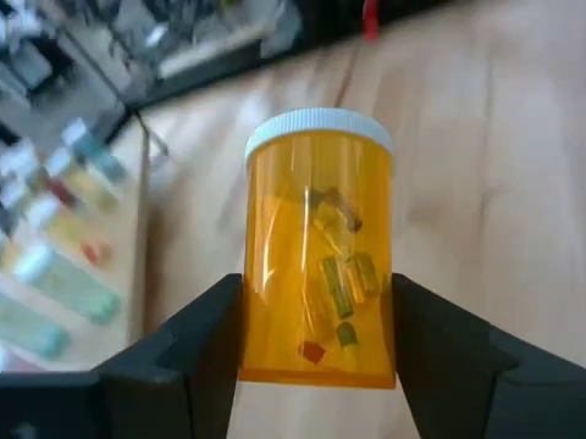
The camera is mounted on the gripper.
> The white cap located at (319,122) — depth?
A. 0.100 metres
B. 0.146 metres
A
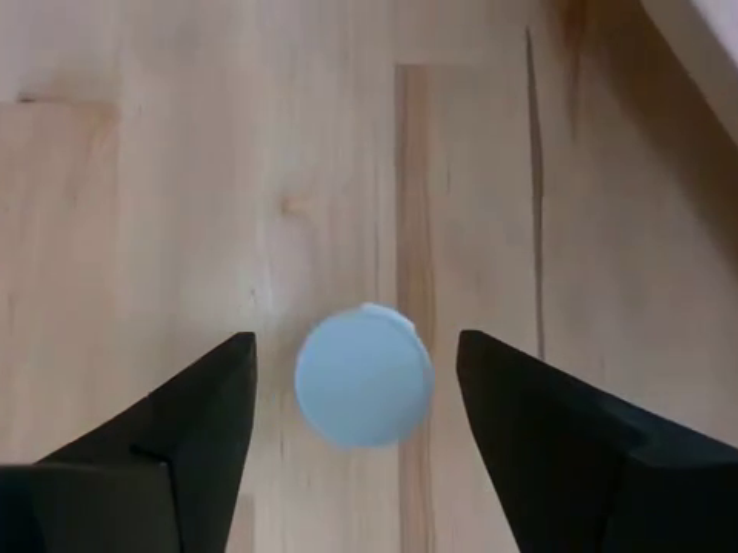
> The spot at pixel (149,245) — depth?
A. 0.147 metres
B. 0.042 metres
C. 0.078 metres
A
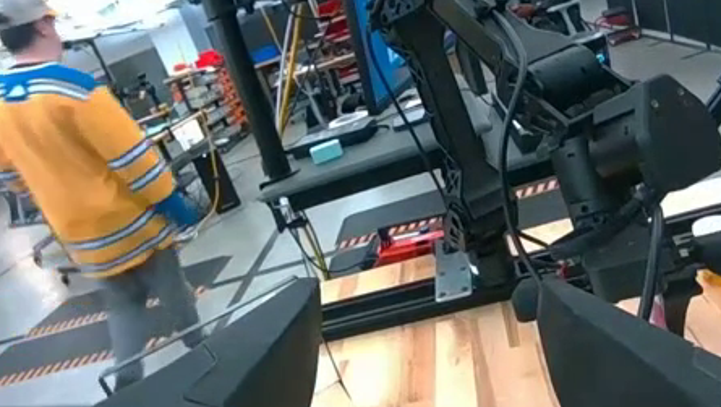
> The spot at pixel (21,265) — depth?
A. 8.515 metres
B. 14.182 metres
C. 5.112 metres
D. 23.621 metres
C
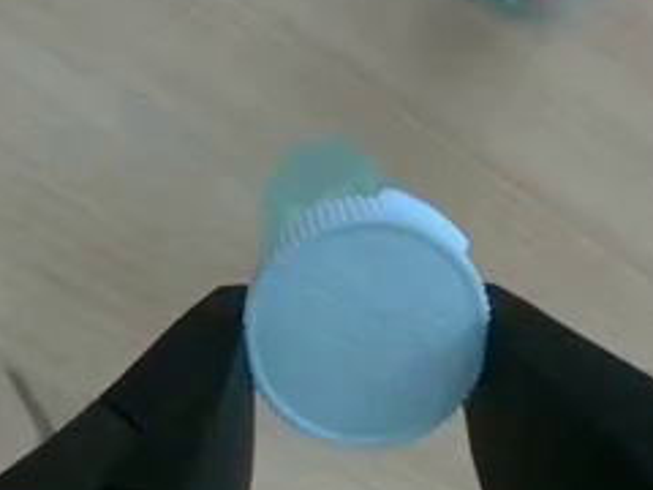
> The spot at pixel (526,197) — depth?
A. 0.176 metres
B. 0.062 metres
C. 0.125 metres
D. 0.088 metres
A
